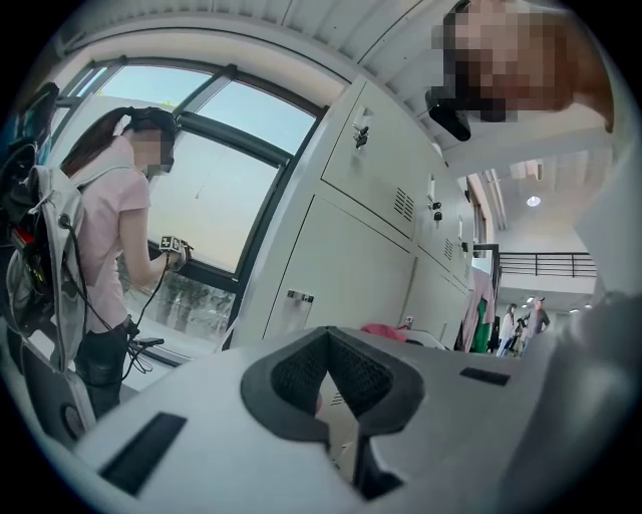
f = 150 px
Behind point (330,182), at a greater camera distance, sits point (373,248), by 4.0 cm.
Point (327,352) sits 9.8 cm from the camera.
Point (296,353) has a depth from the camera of 7.3 cm.
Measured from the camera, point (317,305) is 22.9 cm away.
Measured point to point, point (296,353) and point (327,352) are 3.4 cm apart.
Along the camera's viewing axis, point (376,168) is 28.9 cm out.
